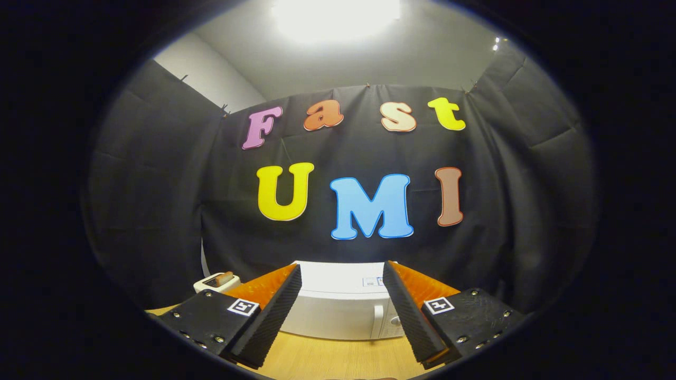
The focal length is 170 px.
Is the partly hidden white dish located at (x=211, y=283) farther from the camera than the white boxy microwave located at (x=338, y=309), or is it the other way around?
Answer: partly hidden white dish
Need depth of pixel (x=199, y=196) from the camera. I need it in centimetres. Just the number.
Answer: 76.9
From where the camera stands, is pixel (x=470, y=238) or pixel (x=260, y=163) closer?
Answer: pixel (x=470, y=238)
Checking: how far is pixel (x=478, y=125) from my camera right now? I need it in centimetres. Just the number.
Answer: 67.7
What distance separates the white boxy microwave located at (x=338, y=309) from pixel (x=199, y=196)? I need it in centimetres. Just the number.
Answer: 100.0
